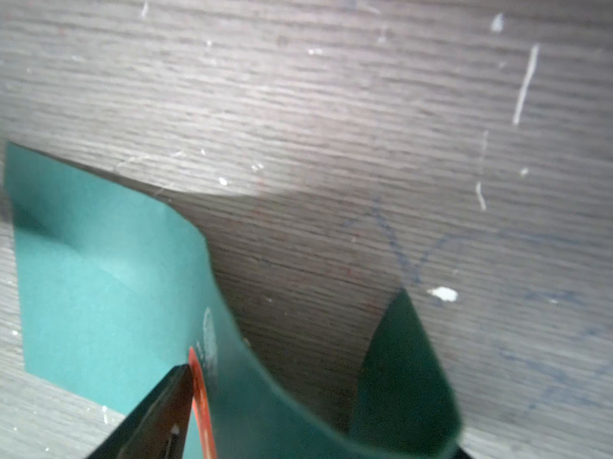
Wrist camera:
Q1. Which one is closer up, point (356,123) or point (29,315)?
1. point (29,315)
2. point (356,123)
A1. 2. point (356,123)

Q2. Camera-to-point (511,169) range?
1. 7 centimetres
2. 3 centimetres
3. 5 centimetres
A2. 1. 7 centimetres

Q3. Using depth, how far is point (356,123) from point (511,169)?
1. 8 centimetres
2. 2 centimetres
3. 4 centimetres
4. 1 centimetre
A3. 3. 4 centimetres

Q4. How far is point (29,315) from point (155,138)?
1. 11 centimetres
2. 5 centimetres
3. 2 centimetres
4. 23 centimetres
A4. 1. 11 centimetres

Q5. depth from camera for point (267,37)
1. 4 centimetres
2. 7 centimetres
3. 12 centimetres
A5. 2. 7 centimetres

